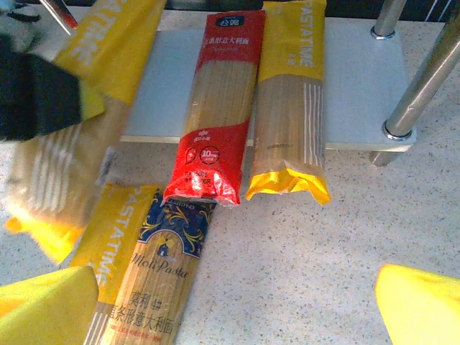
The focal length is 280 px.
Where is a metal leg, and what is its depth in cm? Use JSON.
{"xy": [390, 14], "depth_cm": 34.9}
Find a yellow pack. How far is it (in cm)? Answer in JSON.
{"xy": [288, 163], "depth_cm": 27.4}
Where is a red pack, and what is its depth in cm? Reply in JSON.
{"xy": [206, 172], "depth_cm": 28.5}
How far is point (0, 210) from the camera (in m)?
0.415
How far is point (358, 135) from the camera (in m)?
0.315
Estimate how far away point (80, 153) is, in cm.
24.1
